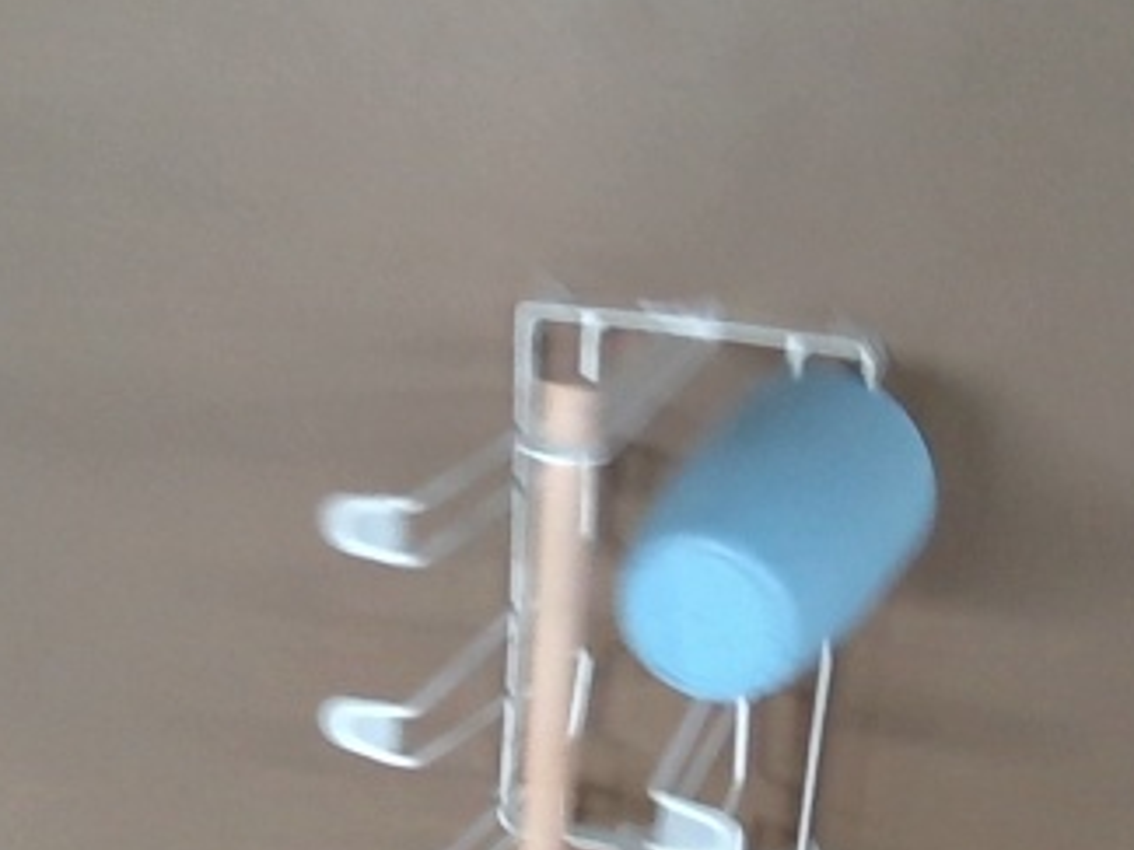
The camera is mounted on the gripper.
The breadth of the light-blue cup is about 7.1 cm.
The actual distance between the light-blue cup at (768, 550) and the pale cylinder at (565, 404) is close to 6.8 cm.
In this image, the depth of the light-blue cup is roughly 36.5 cm.
